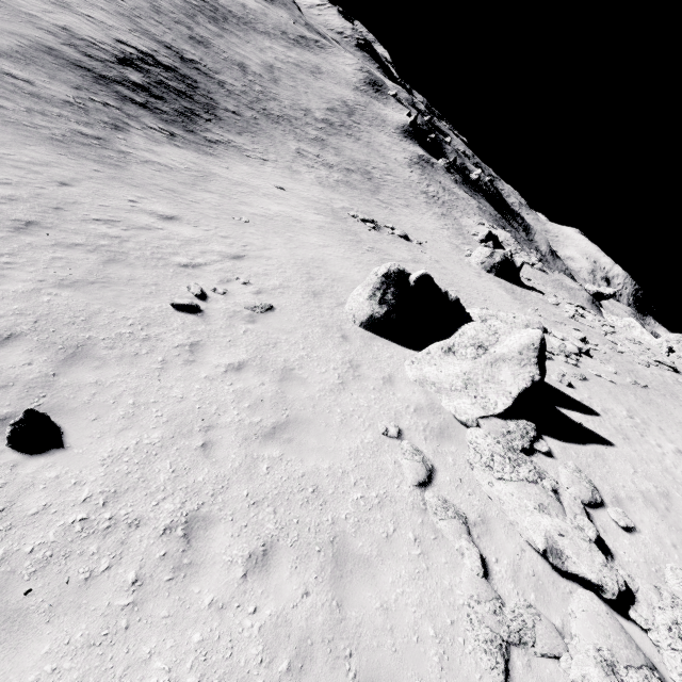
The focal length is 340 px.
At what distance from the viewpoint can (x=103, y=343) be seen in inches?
280

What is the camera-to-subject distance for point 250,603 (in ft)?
14.6

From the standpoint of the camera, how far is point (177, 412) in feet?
21.1

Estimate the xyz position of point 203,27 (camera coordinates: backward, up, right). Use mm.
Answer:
(-57031, 52487, -23080)

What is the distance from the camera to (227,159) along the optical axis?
1039 inches

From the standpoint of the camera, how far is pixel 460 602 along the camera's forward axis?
530 centimetres

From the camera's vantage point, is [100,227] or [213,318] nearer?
[213,318]

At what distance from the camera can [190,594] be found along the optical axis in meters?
4.33

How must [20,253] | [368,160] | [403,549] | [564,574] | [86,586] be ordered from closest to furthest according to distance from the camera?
[86,586] → [403,549] → [564,574] → [20,253] → [368,160]

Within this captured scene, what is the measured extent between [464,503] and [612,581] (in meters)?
2.59

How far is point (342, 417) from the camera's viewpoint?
786 cm

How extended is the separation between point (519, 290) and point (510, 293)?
4.04 meters

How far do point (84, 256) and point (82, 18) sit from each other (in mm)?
32138

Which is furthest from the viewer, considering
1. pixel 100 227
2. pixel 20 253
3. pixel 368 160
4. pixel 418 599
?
pixel 368 160

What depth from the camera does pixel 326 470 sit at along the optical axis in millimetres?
6504

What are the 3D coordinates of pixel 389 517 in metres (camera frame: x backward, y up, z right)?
(-6.13, -3.17, 0.87)

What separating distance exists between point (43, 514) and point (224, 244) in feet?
36.3

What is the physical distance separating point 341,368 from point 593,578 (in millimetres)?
6555

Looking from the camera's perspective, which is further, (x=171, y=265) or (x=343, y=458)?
(x=171, y=265)

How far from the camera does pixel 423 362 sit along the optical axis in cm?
1061

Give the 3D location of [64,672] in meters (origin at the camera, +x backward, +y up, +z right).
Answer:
(-3.47, -3.38, -2.82)

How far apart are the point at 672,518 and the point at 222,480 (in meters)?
10.6

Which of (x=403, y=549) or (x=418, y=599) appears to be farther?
(x=403, y=549)
